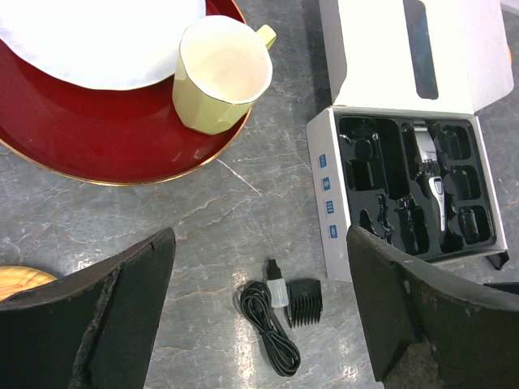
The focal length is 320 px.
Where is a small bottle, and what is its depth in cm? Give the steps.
Pixel: (276, 284)
Opposite edges: (271, 260), (281, 307)
Apparent span = √((281 − 271)² + (307 − 260)²) = 48 px
Real span ≈ 5.4 cm
Distance from the camera = focal length × real span / apparent span = 320 × 5.4 / 48 = 36.0 cm
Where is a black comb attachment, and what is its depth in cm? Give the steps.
Pixel: (303, 311)
Opposite edges: (301, 280), (305, 324)
Apparent span = √((305 − 301)² + (324 − 280)²) = 44 px
Real span ≈ 5.3 cm
Distance from the camera = focal length × real span / apparent span = 320 × 5.3 / 44 = 38.5 cm
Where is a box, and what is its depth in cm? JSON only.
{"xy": [375, 64], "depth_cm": 41.3}
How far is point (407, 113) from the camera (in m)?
0.437
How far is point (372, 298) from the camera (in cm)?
11.5
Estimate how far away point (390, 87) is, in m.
0.418
